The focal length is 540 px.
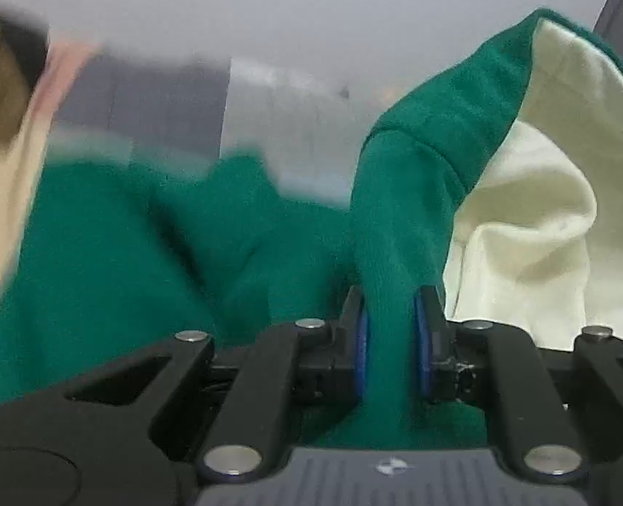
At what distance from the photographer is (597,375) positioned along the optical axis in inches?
3.21

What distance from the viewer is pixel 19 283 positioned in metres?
0.263

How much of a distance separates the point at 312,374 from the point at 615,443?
5.4 centimetres

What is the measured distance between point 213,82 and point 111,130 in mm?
132

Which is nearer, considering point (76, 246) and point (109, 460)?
point (109, 460)

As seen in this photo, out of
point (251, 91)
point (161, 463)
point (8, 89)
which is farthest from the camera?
point (251, 91)

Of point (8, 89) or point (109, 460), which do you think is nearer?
point (109, 460)

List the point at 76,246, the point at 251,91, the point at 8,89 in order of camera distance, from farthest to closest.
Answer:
the point at 251,91 > the point at 8,89 > the point at 76,246

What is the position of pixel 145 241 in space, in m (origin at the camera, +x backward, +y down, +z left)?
(-0.291, -0.004, 0.092)

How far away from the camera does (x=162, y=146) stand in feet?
1.545

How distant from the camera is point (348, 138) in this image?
0.529 meters

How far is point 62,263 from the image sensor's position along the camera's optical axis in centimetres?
27.0

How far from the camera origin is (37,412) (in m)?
0.075

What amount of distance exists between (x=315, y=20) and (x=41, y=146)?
1.244 metres

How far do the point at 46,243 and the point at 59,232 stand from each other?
0.40 inches

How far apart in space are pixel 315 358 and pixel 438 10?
163.3cm

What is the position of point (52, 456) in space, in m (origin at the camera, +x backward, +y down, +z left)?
(-0.066, 0.029, 0.036)

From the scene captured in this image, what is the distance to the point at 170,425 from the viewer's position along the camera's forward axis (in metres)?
0.080

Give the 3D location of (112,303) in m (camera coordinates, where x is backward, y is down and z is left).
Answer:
(-0.264, 0.027, 0.102)

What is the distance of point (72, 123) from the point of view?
0.461 metres

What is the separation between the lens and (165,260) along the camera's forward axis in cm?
28.9

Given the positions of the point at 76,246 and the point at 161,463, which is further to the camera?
the point at 76,246

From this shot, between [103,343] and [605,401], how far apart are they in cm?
23.3
